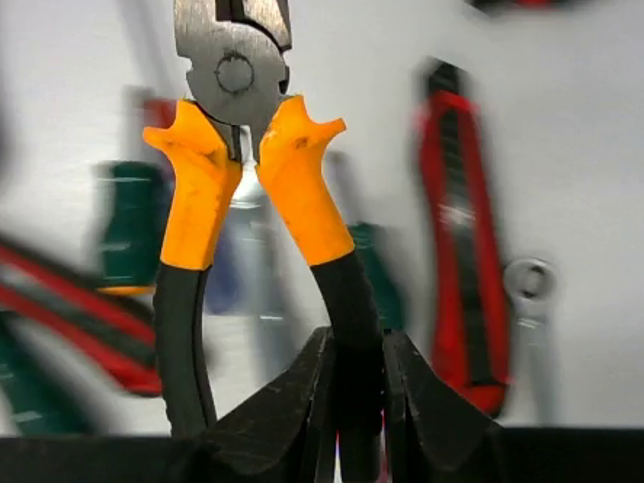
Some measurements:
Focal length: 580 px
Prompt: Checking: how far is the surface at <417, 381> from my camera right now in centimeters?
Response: 10.1 centimeters.

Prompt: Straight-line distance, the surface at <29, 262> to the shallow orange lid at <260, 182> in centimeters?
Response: I can't answer that: there isn't a shallow orange lid in the photo.

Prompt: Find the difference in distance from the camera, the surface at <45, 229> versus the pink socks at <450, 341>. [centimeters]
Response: I don't see the pink socks anywhere in the frame.

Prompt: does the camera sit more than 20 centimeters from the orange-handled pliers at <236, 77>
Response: no

